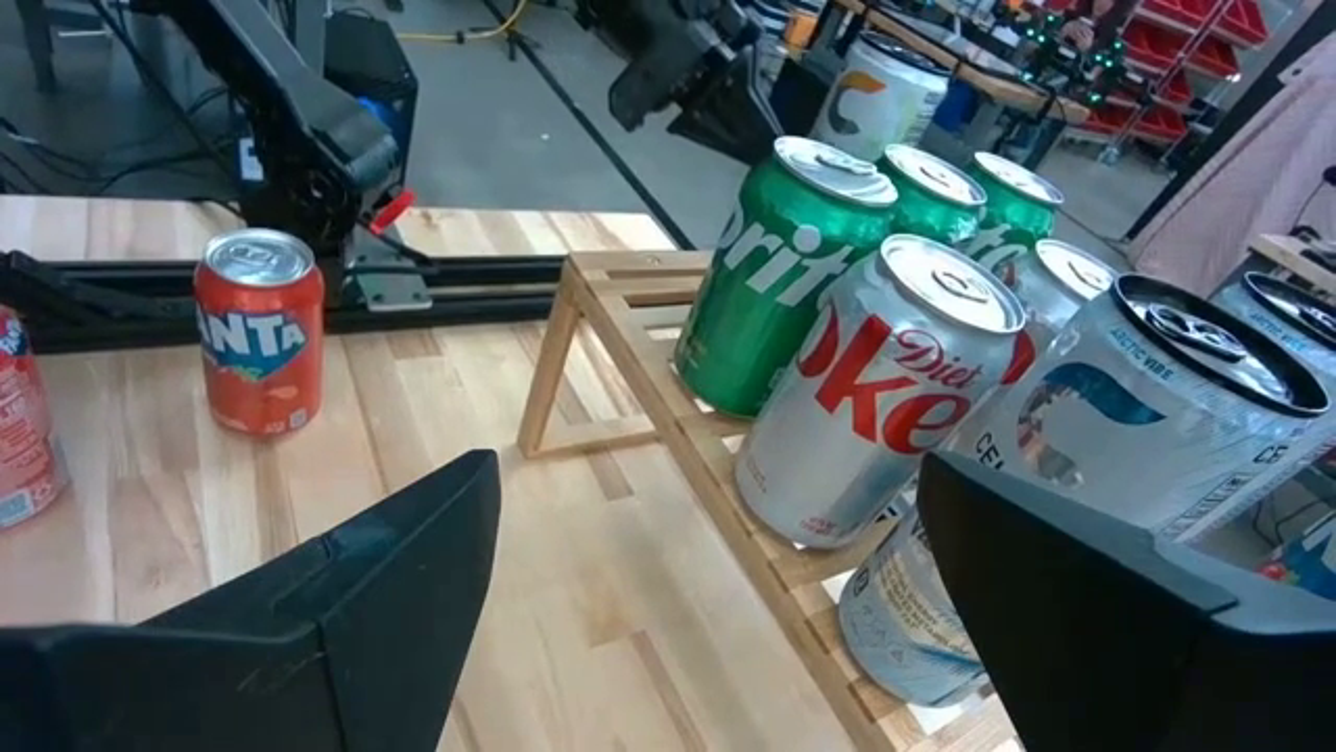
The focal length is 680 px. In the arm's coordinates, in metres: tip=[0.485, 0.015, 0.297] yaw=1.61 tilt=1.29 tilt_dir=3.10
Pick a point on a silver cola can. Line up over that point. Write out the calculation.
Silver cola can: at (907, 347)
Going straight down, the gripper lands: below the picture
Gap right in the picture ≈ 0.077 m
Gap up in the picture ≈ 0.101 m
Picture right, in the arm's axes = (cos(yaw), sin(yaw)) = (cos(1.61), sin(1.61)) = (-0.039, 0.999)
Picture up, in the arm's axes = (-sin(yaw), cos(yaw)) = (-0.999, -0.039)
Move = gap right × picture right + gap up × picture up = 0.077 × (-0.039, 0.999) + 0.101 × (-0.999, -0.039) = (-0.104, 0.073) m
New position = tip + move = (0.485, 0.015) + (-0.104, 0.073) = (0.381, 0.088) m
Distance to move = √((-0.104)² + 0.073²) = 0.127 m
Lined up before moving (within 0.02 m)? 0.127 ≥ 0.02, so no
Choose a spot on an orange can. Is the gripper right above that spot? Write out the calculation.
Orange can: at (257, 274)
Going straight down, the gripper lands: below the picture
Gap right in the picture ≈ -0.195 m
Gap up in the picture ≈ 0.247 m
Picture right, in the arm's axes = (cos(yaw), sin(yaw)) = (cos(1.61), sin(1.61)) = (-0.039, 0.999)
Picture up, in the arm's axes = (-sin(yaw), cos(yaw)) = (-0.999, -0.039)
Move = gap right × picture right + gap up × picture up = -0.195 × (-0.039, 0.999) + 0.247 × (-0.999, -0.039) = (-0.239, -0.204) m
New position = tip + move = (0.485, 0.015) + (-0.239, -0.204) = (0.246, -0.189) m
Distance to move = √((-0.239)² + (-0.204)²) = 0.314 m
Lined up (within 0.02 m)? 0.314 ≥ 0.02, so no
